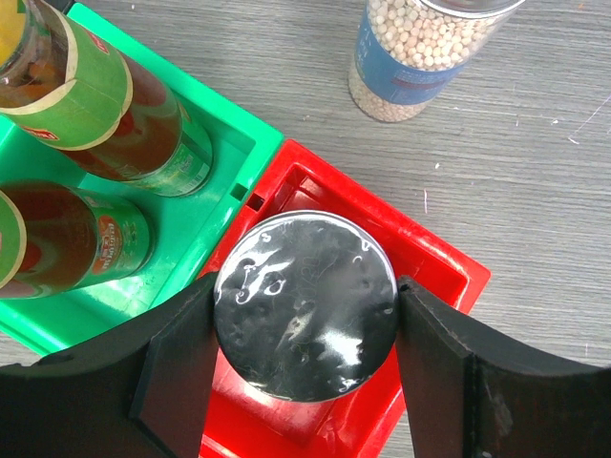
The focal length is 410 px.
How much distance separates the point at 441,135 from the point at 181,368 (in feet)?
0.772

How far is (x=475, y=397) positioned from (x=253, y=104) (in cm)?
24.4

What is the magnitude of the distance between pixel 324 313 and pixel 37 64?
102mm

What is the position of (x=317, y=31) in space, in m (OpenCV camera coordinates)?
(0.008, -0.133, 0.279)

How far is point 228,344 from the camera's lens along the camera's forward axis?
12.4 cm

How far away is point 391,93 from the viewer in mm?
224

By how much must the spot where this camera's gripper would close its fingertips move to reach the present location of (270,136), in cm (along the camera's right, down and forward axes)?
(-1.7, -6.4, 4.9)

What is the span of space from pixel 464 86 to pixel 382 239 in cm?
13.7

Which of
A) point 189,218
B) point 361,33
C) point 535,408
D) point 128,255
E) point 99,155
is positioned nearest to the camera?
point 535,408

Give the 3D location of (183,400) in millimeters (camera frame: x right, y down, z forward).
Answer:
(-31, 43, 104)

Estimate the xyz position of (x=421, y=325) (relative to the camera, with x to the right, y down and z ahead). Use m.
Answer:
(0.031, 0.026, 0.108)

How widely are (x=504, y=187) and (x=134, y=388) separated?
0.876 ft

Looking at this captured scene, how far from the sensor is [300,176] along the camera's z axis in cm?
20.8

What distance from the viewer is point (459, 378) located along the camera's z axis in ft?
0.260

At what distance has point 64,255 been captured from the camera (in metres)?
0.170

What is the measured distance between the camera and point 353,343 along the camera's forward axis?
12.2 centimetres

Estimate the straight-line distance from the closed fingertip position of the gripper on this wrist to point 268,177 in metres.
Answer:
0.068

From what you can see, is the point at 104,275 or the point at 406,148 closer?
the point at 104,275

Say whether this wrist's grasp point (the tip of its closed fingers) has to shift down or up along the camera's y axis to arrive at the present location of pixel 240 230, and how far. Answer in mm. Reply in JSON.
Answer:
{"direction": "up", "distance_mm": 19}

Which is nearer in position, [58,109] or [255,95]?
[58,109]

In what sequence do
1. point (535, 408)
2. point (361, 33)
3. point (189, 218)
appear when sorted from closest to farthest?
point (535, 408), point (361, 33), point (189, 218)

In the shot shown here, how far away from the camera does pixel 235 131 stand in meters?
0.210

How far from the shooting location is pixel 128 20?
28.0cm

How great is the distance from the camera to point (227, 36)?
0.279 meters

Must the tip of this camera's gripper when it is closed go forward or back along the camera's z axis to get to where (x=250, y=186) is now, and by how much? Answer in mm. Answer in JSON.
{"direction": "forward", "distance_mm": 49}

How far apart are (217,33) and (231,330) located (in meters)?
0.228

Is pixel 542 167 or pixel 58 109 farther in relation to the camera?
pixel 542 167
